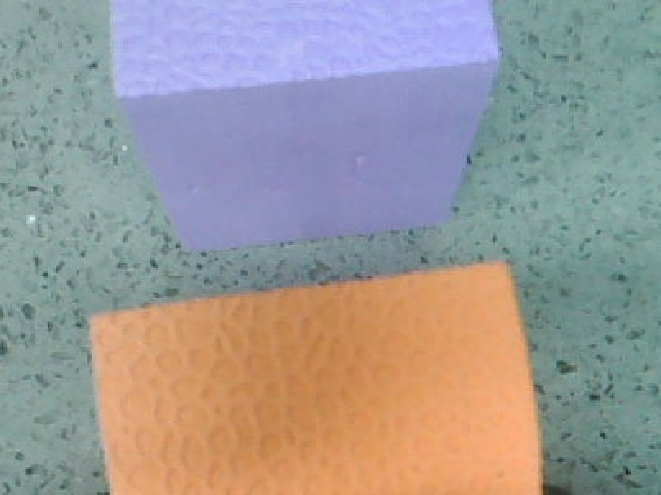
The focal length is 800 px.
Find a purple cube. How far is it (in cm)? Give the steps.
Position in the image: (313, 119)
Opposite edges: (132, 124), (477, 124)
Size in the image = 477 - 132 = 345 px
True size ~ 5.8 cm
Distance from the camera = focal length * true size / size in the image = 800 * 5.8 / 345 = 13.4 cm
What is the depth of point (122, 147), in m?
0.188
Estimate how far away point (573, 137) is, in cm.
18.8
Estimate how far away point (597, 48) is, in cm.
19.5
